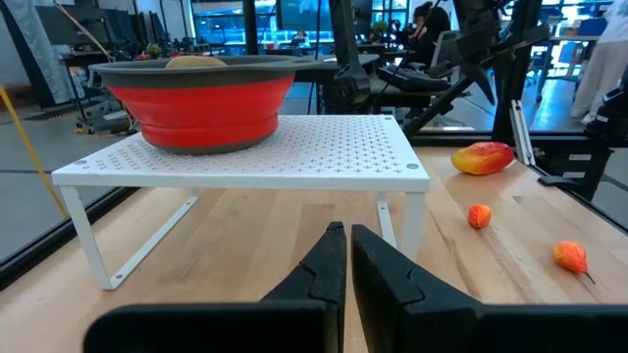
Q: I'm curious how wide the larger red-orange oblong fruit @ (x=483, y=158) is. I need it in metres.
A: roughly 0.063 metres
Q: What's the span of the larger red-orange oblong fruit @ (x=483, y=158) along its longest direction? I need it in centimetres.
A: My estimate is 11.0 centimetres.
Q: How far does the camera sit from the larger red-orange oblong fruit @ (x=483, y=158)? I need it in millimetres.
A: It's roughly 562 millimetres from the lens.
